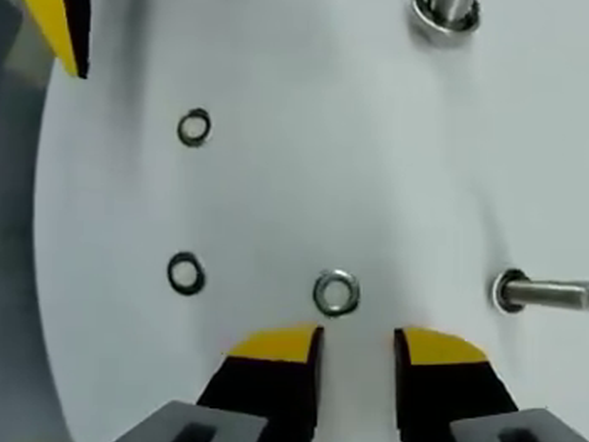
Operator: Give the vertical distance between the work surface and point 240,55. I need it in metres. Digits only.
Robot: 0.000
